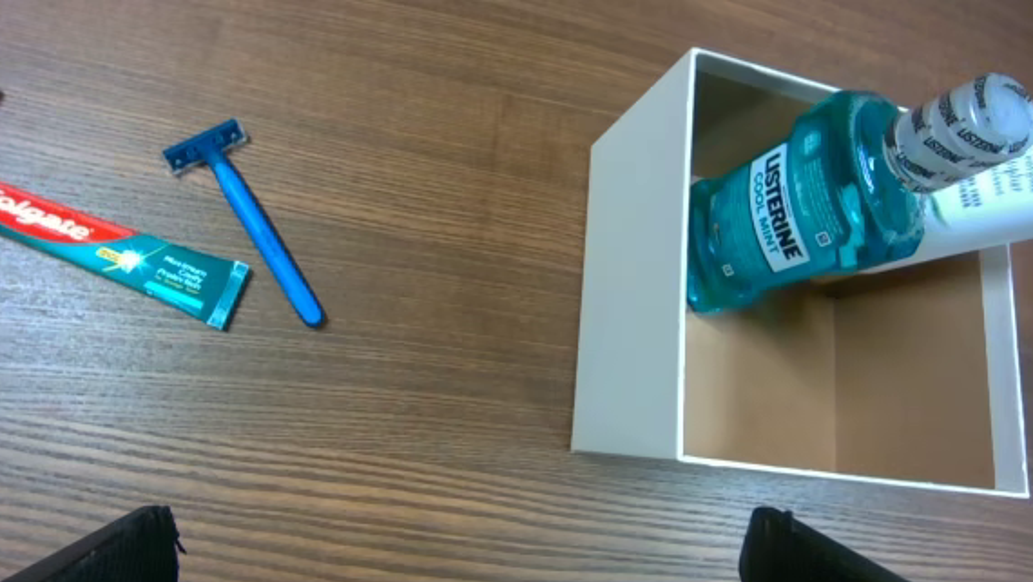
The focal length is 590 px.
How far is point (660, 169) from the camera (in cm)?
26.9
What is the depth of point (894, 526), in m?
0.369
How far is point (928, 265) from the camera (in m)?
0.326
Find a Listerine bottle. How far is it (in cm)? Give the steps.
Location: (810, 214)
Edges: (830, 98), (879, 263)
Size in the image = √((879 − 830)² + (263 − 98)²) = 172 px
Real size ≈ 7.2 cm
Depth = focal length × real size ÷ size in the image = 590 × 7.2 ÷ 172 = 24.7 cm
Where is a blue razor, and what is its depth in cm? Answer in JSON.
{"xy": [202, 151], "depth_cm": 29.4}
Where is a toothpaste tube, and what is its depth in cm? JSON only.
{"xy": [178, 274], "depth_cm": 28.0}
